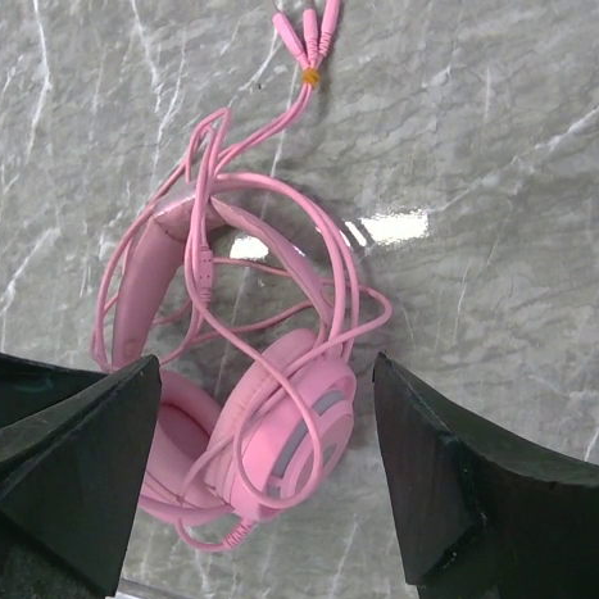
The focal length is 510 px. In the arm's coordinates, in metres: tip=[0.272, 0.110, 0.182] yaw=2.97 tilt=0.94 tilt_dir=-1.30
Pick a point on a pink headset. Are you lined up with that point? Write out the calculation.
Pink headset: pixel (250, 458)
Spot straight below the gripper: (423, 322)
Gap right in the image ≈ -0.054 m
Gap up in the image ≈ -0.060 m
Image right, in the arm's axes = (cos(yaw), sin(yaw)) = (cos(2.97), sin(2.97)) = (-0.985, 0.171)
Image up, in the arm's axes = (-sin(yaw), cos(yaw)) = (-0.171, -0.985)
Move = gap right · image right + gap up · image up = -0.054 · (-0.985, 0.171) + (-0.060) · (-0.171, -0.985) = (0.063, 0.050) m
New position = tip + move = (0.272, 0.110) + (0.063, 0.050) = (0.335, 0.160) m
Distance to move = √(0.063² + 0.050²) = 0.080 m
Lined up (within 0.02 m)? 0.080 ≥ 0.02, so no
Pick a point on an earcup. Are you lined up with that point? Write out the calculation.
Earcup: pixel (187, 416)
Spot straight below the gripper: (423, 322)
Gap right in the image ≈ -0.141 m
Gap up in the image ≈ -0.066 m
Image right, in the arm's axes = (cos(yaw), sin(yaw)) = (cos(2.97), sin(2.97)) = (-0.985, 0.171)
Image up, in the arm's axes = (-sin(yaw), cos(yaw)) = (-0.171, -0.985)
Move = gap right · image right + gap up · image up = -0.141 · (-0.985, 0.171) + (-0.066) · (-0.171, -0.985) = (0.150, 0.041) m
New position = tip + move = (0.272, 0.110) + (0.150, 0.041) = (0.422, 0.151) m
Distance to move = √(0.150² + 0.041²) = 0.156 m
Lined up (within 0.02 m)? 0.156 ≥ 0.02, so no
